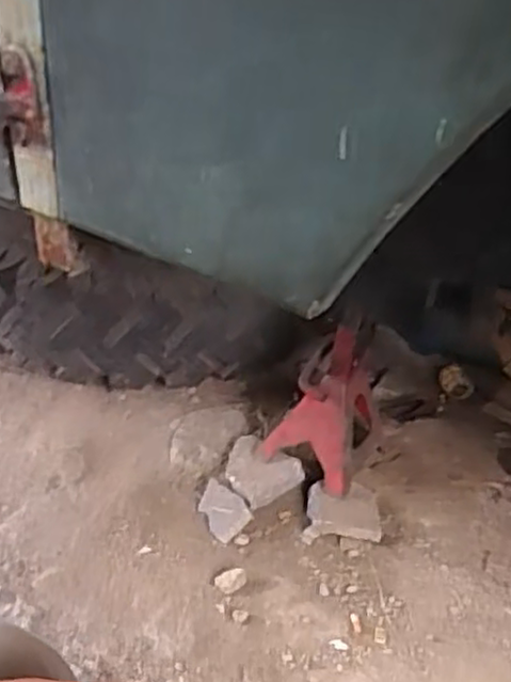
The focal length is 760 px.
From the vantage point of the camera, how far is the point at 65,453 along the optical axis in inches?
49.10

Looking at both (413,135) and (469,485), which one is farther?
(469,485)

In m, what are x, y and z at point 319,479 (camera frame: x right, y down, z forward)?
(0.102, 0.223, 1.195)

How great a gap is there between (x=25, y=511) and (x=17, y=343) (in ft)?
1.042

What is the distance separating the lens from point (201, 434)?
1.299 m

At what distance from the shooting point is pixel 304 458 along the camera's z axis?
1.192 meters

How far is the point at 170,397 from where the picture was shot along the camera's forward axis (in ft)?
4.511

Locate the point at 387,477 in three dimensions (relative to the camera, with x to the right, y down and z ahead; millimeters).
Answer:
(214, 223, 1221)

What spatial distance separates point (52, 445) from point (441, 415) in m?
0.685

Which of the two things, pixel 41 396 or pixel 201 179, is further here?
pixel 41 396

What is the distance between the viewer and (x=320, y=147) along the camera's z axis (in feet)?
1.726

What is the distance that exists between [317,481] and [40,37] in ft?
2.556

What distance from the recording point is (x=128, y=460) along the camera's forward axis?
125.1 cm

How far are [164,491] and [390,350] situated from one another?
0.550 m

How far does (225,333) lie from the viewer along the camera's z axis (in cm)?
128.5

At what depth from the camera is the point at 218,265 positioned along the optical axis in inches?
23.64

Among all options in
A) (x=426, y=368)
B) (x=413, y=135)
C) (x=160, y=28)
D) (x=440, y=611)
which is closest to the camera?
(x=413, y=135)

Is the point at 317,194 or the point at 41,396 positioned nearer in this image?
the point at 317,194

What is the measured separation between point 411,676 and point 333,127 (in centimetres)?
70.7

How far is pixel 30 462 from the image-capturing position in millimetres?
1223

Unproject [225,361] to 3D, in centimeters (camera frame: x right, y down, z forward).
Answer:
(-5.4, 3.9, 134.1)

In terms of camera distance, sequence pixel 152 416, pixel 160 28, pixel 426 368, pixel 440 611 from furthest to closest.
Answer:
pixel 426 368, pixel 152 416, pixel 440 611, pixel 160 28

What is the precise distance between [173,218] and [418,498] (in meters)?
0.751
